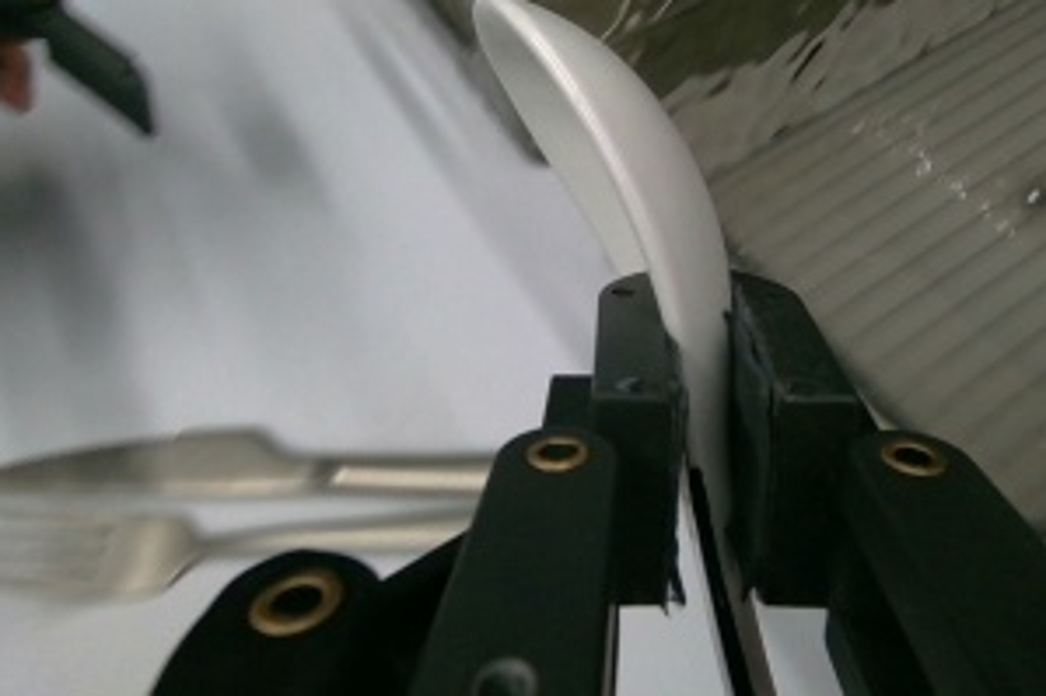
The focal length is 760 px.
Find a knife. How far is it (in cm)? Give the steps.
Pixel: (201, 463)
Edges: (216, 431), (216, 494)
Apparent size = 494 - 431 = 63 px
True size ~ 1.9 cm
Distance = focal length * true size / apparent size = 760 * 1.9 / 63 = 22.9 cm
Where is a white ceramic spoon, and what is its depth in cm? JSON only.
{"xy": [613, 145], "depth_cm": 10.3}
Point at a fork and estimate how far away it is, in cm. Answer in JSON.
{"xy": [71, 554], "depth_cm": 22.2}
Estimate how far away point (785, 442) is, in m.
0.072
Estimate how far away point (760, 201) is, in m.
0.267
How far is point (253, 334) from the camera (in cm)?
26.0
